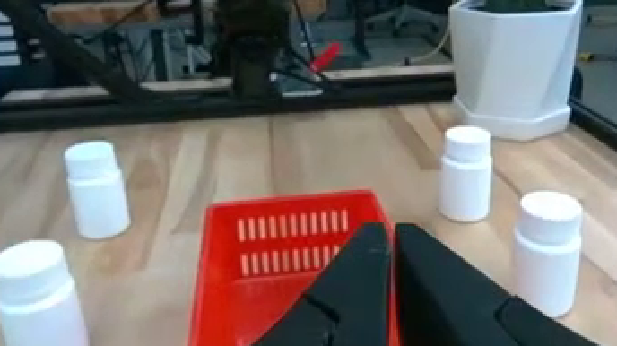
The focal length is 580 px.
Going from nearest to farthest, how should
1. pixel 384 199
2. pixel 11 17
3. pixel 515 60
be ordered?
pixel 384 199 → pixel 515 60 → pixel 11 17

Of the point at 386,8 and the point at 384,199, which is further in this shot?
the point at 386,8

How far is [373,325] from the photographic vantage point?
68 millimetres

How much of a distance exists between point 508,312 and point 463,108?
0.611 meters

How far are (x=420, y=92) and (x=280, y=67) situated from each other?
0.616 feet

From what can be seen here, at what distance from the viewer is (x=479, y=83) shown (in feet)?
2.017

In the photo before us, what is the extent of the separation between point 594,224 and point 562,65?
0.213 meters

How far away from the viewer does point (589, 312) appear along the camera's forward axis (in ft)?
1.176

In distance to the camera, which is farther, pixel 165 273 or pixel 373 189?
pixel 373 189

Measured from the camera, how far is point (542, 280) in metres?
0.346

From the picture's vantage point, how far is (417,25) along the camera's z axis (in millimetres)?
4830

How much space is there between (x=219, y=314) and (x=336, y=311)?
0.912 ft

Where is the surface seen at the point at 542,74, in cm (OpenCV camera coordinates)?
(24.3, -10.3, 59.0)

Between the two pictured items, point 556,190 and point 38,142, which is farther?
point 38,142

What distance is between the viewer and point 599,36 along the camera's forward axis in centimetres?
454.3

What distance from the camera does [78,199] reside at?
18.31 inches

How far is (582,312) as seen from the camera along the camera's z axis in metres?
0.359

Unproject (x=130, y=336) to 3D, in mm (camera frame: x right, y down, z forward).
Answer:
(-108, 100, 368)

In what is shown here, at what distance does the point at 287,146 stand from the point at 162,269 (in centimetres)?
24.4

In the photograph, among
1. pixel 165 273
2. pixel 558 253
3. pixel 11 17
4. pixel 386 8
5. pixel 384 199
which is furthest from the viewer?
pixel 386 8

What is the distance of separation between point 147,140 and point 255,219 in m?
0.322

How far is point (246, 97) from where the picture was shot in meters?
0.741

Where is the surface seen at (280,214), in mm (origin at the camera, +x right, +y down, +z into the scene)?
(-18, 28, 399)
